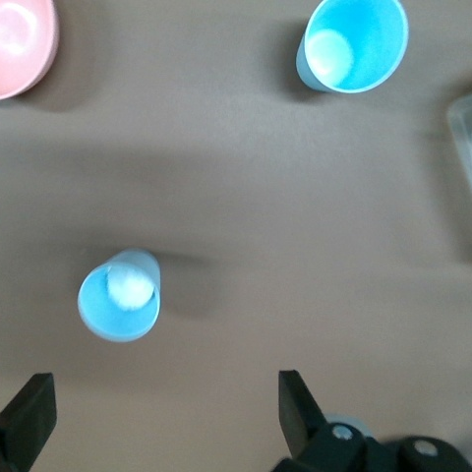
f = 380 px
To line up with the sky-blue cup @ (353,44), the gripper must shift right.
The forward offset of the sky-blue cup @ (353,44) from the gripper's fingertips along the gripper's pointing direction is 0.210m.
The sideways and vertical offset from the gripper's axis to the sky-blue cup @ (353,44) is 0.161m to the right and 0.215m up.
